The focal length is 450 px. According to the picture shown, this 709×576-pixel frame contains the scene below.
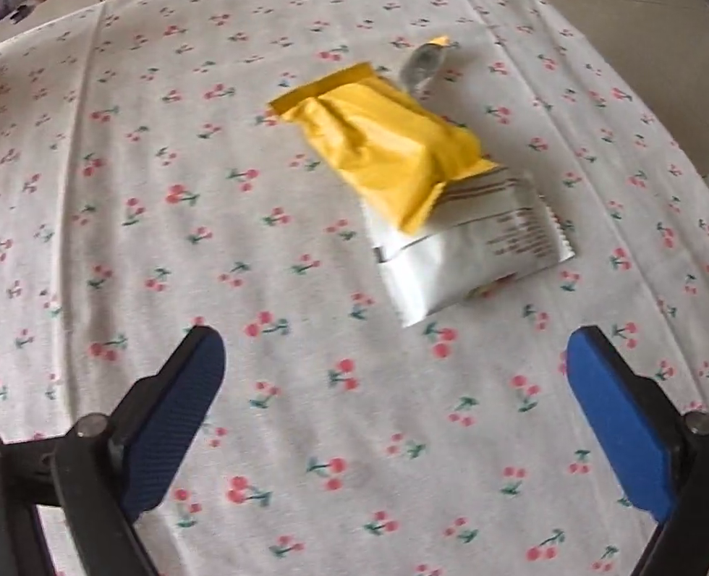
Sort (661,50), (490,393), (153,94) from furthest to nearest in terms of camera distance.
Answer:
(661,50) > (153,94) > (490,393)

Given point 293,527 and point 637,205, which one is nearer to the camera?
point 293,527

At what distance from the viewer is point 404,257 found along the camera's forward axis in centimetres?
19.5

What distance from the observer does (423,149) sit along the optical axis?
0.610 ft

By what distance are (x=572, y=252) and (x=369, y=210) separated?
0.109 metres

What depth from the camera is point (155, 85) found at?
9.88 inches

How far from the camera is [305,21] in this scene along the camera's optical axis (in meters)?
0.278

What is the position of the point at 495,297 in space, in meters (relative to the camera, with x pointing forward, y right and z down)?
(0.207, 0.067, 0.005)

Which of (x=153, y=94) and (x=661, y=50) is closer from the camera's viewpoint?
(x=153, y=94)

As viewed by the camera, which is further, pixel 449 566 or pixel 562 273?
pixel 562 273

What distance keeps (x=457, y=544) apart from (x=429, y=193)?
0.153 m

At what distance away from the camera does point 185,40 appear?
0.879 feet

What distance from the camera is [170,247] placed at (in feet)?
0.696

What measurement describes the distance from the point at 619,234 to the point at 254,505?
0.232 m

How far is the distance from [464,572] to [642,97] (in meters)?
0.932

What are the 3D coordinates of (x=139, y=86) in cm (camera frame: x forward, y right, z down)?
(25.0, -14.8, -12.7)

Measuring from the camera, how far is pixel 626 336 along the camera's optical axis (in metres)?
0.198

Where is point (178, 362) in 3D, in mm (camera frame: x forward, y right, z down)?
(96, -40, 18)

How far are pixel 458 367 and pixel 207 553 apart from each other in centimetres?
14.1

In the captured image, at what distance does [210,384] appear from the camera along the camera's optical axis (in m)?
0.107

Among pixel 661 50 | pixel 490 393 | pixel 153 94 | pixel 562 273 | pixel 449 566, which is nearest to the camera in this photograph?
pixel 449 566

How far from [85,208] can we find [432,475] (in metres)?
0.221

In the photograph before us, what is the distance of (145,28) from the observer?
272 millimetres
